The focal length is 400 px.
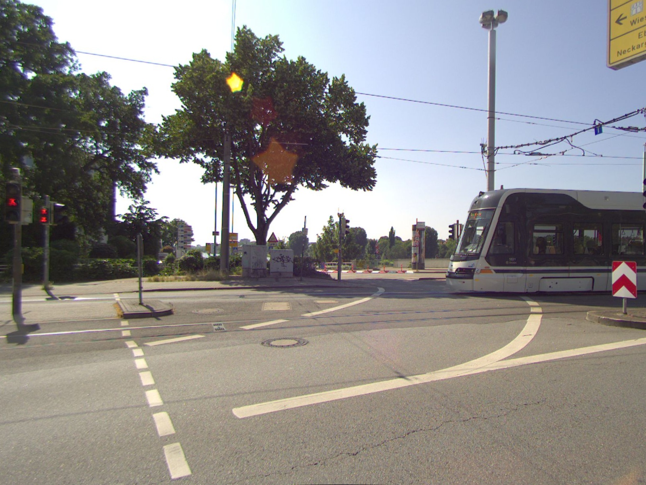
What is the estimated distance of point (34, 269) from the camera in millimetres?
17104

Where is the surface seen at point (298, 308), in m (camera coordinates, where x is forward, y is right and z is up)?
(9.53, -0.57, -1.52)

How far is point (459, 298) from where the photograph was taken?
37.7ft

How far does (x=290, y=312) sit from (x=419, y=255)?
3621 cm

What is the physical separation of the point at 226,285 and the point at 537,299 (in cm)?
1087

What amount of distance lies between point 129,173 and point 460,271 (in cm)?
3806

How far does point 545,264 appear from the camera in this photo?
43.5 ft

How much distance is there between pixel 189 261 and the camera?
74.8 ft

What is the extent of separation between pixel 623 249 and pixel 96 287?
19.1 metres

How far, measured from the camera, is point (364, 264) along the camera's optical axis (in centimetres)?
5273

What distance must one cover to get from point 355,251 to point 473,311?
162 ft

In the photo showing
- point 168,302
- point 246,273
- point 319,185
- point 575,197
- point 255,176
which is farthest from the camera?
point 319,185

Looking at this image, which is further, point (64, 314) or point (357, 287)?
point (357, 287)

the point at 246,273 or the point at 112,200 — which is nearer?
the point at 246,273

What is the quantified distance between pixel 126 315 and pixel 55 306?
77.7 inches

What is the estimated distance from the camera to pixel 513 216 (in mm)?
13241

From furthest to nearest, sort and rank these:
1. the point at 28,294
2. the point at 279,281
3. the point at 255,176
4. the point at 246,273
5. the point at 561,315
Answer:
the point at 255,176 > the point at 246,273 > the point at 279,281 > the point at 28,294 > the point at 561,315

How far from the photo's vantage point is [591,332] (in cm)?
679

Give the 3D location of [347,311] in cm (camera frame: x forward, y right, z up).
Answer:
(918, 56, -153)

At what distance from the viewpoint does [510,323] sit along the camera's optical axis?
24.9 ft

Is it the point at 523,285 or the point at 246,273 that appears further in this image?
the point at 246,273

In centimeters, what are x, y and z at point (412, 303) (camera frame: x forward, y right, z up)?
(1060, 241, -158)

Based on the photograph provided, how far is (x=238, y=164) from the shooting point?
98.0ft
